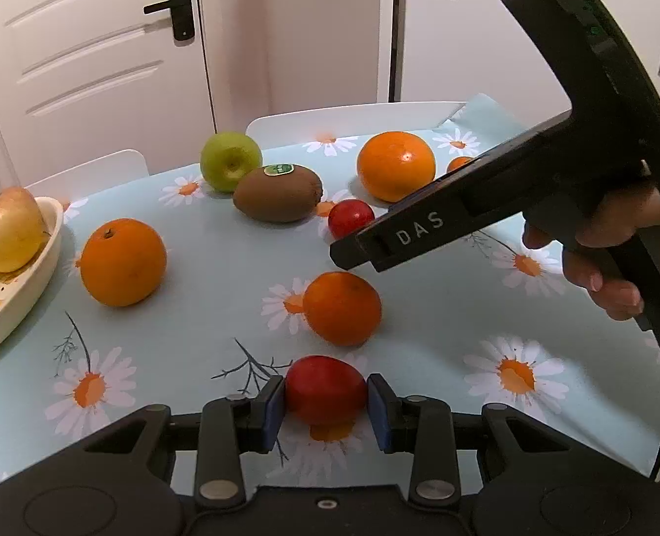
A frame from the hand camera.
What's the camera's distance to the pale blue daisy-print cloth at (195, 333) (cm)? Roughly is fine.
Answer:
approximately 19 cm
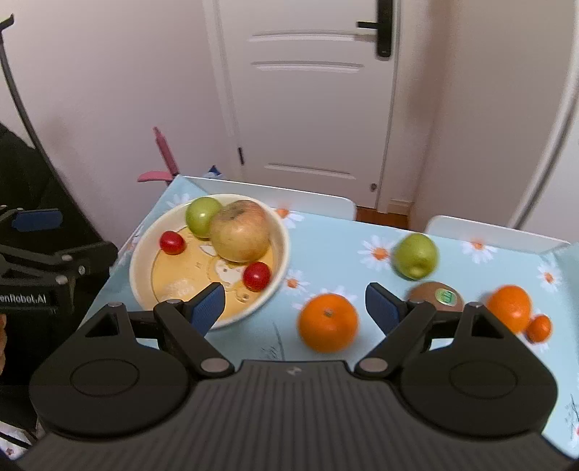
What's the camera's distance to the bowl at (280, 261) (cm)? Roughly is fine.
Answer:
approximately 30 cm
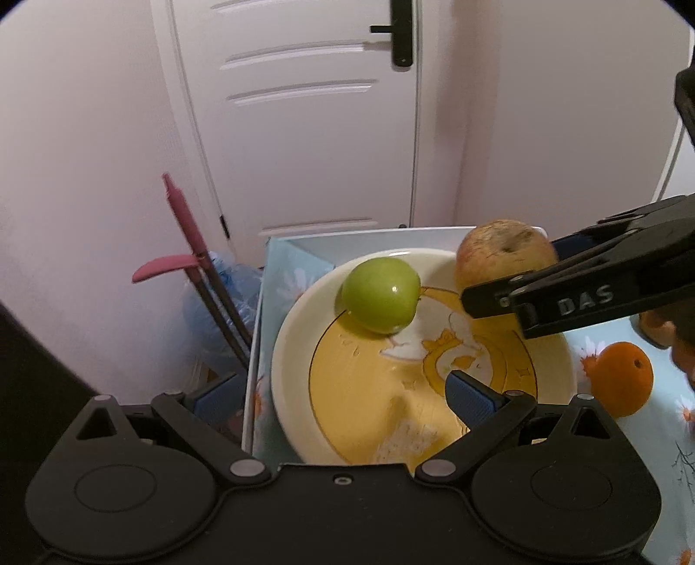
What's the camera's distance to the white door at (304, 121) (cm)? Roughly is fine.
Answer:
approximately 96 cm
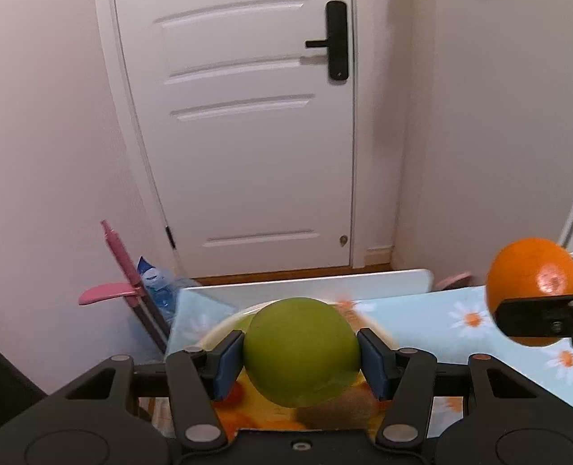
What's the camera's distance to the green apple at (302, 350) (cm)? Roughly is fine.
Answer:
approximately 12 cm
